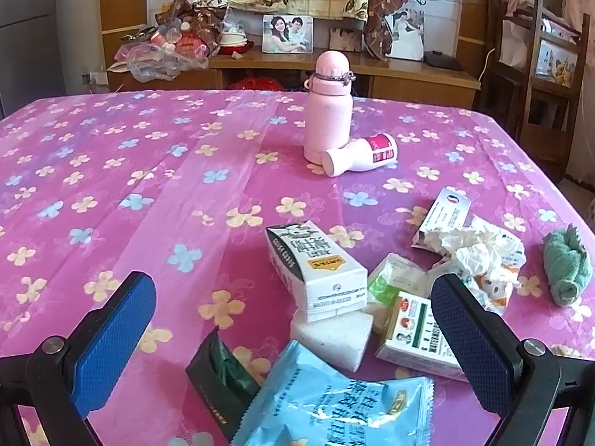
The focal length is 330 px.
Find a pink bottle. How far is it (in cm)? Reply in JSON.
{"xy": [326, 111], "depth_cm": 45.5}
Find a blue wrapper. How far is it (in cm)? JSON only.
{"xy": [317, 417], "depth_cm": 16.3}
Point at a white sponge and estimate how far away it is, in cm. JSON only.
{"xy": [338, 341], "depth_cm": 21.5}
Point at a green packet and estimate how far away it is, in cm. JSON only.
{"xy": [225, 386], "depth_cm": 18.5}
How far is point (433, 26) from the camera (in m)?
1.533
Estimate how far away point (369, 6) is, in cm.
130.8
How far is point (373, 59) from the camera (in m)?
1.525
